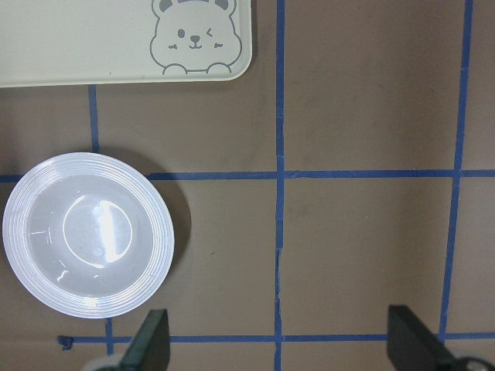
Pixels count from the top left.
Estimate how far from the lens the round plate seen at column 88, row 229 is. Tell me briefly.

Roughly 49 centimetres from the viewpoint.

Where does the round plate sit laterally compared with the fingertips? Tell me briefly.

For the round plate: 23 centimetres to the left.

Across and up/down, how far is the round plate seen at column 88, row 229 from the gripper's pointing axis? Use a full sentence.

It's 23 centimetres to the left and 3 centimetres down in the gripper's frame.

